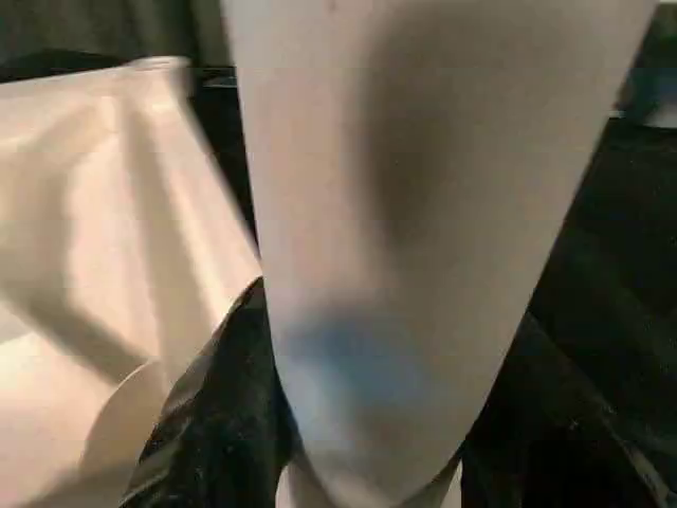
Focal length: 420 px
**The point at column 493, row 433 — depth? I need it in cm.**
7.3 cm

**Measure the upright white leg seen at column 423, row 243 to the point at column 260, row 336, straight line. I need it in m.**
0.037 m

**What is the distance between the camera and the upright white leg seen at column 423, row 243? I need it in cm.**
4.8 cm

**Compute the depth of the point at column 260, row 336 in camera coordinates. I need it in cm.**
7.3 cm

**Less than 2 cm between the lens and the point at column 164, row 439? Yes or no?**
No

